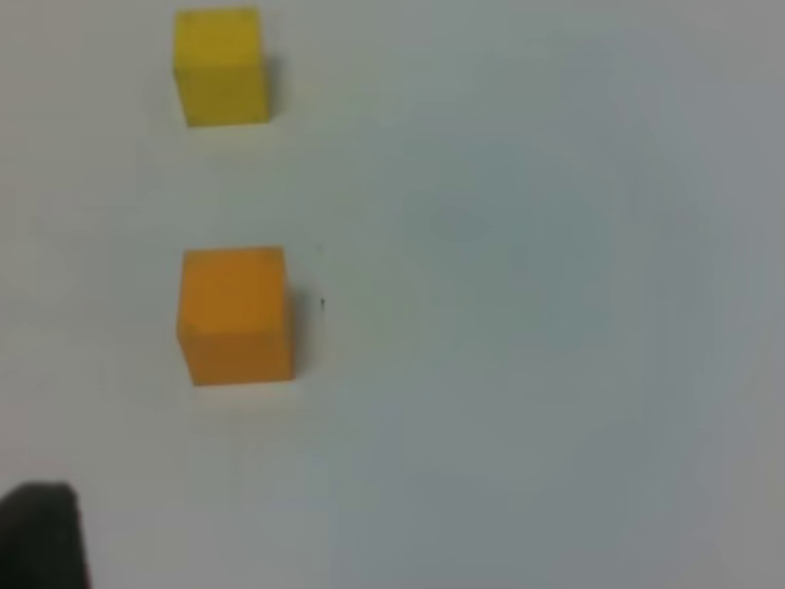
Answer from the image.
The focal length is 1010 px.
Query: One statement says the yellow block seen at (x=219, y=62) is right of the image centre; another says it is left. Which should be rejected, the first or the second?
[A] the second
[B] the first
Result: B
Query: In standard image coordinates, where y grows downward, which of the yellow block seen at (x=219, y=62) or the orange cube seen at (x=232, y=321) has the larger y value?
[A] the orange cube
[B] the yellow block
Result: A
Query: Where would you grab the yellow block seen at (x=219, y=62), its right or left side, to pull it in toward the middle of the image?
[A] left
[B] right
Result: B
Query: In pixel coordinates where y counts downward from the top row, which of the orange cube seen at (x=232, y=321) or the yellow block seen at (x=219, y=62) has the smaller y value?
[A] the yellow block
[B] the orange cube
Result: A
